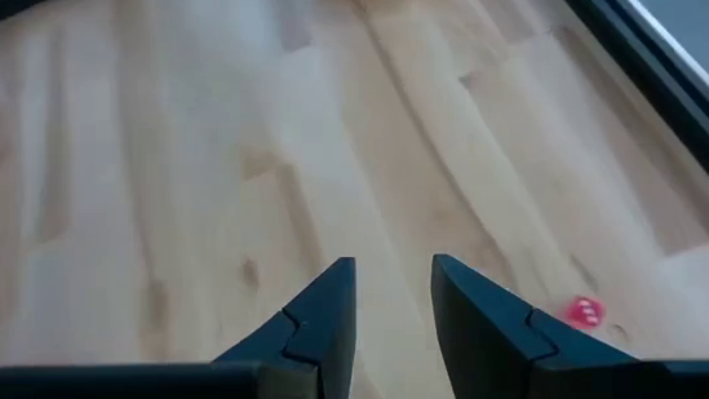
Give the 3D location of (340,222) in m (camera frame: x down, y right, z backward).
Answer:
(0.015, -0.009, -0.275)

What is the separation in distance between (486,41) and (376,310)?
0.210m

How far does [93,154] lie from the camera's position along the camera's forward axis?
34.5 cm

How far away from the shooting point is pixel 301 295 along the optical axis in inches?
3.20

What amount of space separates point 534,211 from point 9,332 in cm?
36.2

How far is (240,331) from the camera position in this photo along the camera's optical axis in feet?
0.850

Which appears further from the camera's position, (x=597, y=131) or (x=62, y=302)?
(x=62, y=302)

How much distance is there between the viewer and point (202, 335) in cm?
26.3

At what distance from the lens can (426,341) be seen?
0.769 feet

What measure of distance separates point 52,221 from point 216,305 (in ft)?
0.534

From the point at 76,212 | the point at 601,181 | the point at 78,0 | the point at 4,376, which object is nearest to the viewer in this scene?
the point at 4,376

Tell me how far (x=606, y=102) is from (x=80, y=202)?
0.385m

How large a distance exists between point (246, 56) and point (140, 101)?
0.321ft

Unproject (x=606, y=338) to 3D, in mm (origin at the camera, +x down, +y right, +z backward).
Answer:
(73, 133, -216)

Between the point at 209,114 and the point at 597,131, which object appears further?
the point at 209,114

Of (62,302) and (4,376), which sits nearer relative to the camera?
(4,376)

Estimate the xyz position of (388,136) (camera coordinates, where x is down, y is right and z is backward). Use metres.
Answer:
(-0.044, 0.023, -0.294)

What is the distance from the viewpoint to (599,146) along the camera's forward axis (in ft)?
0.850

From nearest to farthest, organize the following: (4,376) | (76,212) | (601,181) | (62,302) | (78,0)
(4,376), (601,181), (62,302), (76,212), (78,0)

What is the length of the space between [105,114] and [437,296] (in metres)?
0.363

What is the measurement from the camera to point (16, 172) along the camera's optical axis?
35.5 cm

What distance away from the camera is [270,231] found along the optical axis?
0.283 meters

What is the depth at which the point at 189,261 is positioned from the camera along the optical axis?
28.6cm
